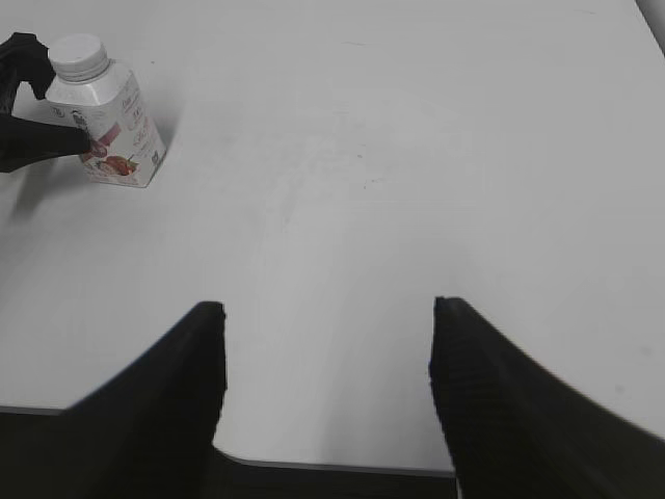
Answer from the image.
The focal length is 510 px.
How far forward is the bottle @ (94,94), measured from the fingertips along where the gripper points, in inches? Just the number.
11.9
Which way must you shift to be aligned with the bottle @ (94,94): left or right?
left
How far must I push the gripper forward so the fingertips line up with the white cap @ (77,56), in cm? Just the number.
30.0
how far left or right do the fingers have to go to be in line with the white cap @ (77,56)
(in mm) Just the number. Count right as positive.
-179
